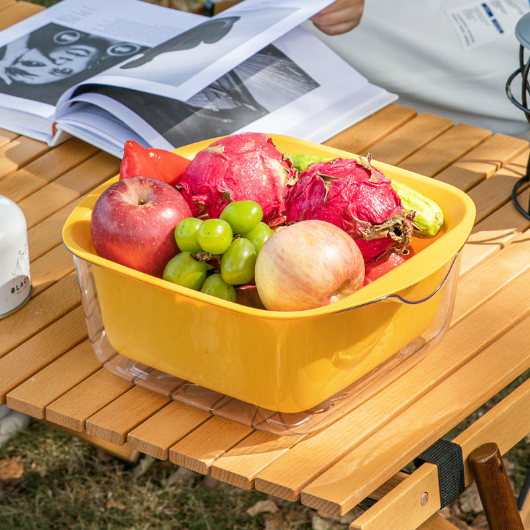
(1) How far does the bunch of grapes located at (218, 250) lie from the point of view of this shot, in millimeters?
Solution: 855 millimeters
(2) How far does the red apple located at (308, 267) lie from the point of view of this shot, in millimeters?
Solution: 820 millimeters
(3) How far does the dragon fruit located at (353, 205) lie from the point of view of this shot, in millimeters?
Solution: 869 millimeters
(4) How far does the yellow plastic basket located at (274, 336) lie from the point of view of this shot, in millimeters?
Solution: 826 millimeters
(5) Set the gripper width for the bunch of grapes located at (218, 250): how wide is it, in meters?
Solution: 0.084 meters
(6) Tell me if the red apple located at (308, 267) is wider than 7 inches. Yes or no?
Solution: No
